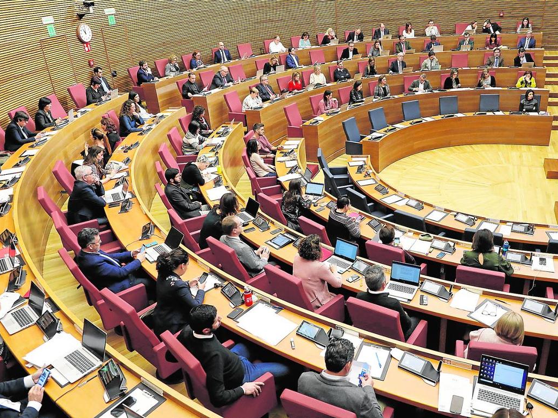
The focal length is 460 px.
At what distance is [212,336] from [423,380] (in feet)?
4.81

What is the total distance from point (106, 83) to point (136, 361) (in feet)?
25.4

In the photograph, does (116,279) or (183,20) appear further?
(183,20)

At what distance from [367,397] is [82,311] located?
11.6 ft

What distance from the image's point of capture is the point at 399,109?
11043 mm

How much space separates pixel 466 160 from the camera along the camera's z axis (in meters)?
9.92

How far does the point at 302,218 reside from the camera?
566cm

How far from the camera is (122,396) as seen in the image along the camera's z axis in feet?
9.82

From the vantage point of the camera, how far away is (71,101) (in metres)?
10.1

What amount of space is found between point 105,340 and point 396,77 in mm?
10550

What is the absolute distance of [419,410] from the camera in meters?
3.39

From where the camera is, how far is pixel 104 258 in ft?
14.3

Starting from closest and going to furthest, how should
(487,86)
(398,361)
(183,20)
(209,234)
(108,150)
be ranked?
(398,361), (209,234), (108,150), (487,86), (183,20)

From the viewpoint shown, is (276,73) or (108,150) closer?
(108,150)

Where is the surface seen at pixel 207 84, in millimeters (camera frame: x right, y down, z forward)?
(-1765, -3059, 11414)

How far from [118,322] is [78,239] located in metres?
0.86

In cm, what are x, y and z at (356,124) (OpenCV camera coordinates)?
(162, -177, 969)

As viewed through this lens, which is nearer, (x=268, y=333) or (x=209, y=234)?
(x=268, y=333)

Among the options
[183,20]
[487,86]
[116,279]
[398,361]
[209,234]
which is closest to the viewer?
[398,361]

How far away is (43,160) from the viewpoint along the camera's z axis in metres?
6.92

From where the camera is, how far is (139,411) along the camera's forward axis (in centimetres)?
289

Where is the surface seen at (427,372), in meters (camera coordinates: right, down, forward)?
(1.03, 1.13, 3.19)

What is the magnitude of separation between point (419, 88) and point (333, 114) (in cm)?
273
